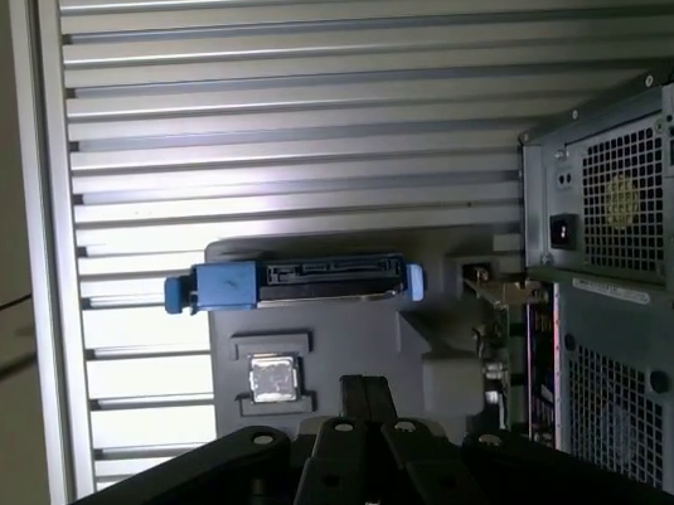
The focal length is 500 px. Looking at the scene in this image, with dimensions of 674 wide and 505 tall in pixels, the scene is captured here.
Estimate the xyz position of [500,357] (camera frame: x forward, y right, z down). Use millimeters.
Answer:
(305, 100, 64)

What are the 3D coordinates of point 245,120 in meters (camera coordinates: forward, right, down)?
(0.372, -0.069, -0.099)

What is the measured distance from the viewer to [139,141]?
37.1 centimetres

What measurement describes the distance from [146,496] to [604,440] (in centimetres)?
27.5

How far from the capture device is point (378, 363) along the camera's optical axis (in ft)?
1.227

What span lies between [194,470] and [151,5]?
1.212ft

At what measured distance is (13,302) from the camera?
1139 mm

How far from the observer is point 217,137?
0.372 m

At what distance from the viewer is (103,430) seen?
378mm

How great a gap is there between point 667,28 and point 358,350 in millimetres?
337

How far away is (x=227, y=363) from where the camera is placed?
1.209 feet

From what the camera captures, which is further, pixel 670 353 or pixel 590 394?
pixel 590 394

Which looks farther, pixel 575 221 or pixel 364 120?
pixel 364 120

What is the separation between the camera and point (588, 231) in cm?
31.1

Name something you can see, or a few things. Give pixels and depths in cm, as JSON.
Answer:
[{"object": "small square chip", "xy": [274, 378], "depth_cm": 36.1}]

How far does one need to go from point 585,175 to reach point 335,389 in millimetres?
226

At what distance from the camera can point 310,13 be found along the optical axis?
370 mm

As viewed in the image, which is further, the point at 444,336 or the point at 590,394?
the point at 444,336
